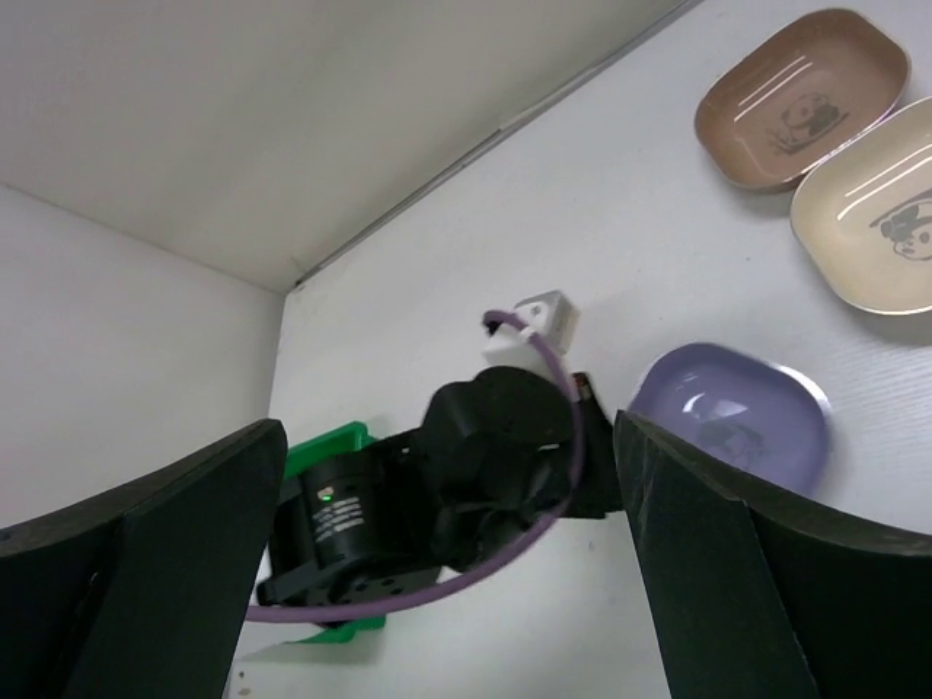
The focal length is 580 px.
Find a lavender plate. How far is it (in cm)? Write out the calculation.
Position in the image: (752, 414)
Opposite edges: (654, 363), (829, 451)
Apparent size = √((829 - 654)² + (451 - 363)²) = 196 px
Real size ≈ 14.5 cm
Distance = focal length · real size / apparent size = 580 · 14.5 / 196 = 42.9 cm
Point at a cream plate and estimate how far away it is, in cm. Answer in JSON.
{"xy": [862, 207], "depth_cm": 42.5}
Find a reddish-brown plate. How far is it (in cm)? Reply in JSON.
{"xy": [830, 73], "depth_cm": 47.3}
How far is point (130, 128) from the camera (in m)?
0.802
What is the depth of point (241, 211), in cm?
95.8
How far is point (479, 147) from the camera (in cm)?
83.1
